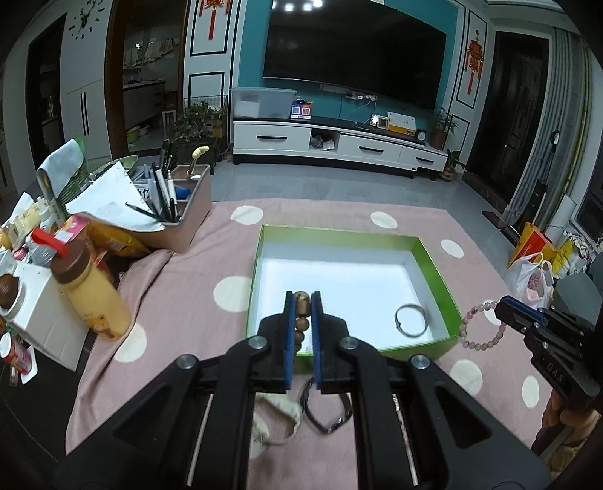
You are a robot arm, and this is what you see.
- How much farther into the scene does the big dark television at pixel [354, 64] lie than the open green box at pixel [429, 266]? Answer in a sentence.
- The distance from the camera to the big dark television at pixel [354, 64] exceeds that to the open green box at pixel [429, 266] by 1.19 metres.
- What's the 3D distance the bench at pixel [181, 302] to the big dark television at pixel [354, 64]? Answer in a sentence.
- A string stretched from the bench at pixel [181, 302] to the big dark television at pixel [354, 64] would measure 2.10 metres.
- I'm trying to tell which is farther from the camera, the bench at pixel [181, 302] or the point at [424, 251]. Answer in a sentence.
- Between the point at [424, 251] and the bench at pixel [181, 302], the one that lies farther from the camera is the point at [424, 251].
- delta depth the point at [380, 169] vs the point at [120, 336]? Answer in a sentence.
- The depth offset of the point at [380, 169] relative to the point at [120, 336] is 1.77 metres.
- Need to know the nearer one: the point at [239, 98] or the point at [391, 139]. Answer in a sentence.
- Weighing the point at [239, 98] against the point at [391, 139] for camera distance, the nearer is the point at [239, 98].
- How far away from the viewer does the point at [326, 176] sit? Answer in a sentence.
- Seen from the camera, the point at [326, 176] lies at a depth of 1.79 metres.
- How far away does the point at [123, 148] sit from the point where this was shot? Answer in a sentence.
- The point at [123, 148] is at a depth of 1.89 metres.
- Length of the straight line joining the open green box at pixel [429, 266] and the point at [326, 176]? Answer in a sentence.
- The open green box at pixel [429, 266] and the point at [326, 176] are 1.55 metres apart.
